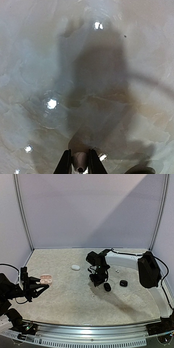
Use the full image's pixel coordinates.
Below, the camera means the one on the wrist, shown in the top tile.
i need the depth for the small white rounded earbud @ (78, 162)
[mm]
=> About 87 mm.
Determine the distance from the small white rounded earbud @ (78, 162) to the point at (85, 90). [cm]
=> About 5.5 cm.
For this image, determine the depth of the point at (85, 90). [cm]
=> About 7.9 cm.
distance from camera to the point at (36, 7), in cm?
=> About 6.4 cm.
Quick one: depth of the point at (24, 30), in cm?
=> About 6.9 cm.
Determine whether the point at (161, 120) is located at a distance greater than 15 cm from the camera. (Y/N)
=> N.
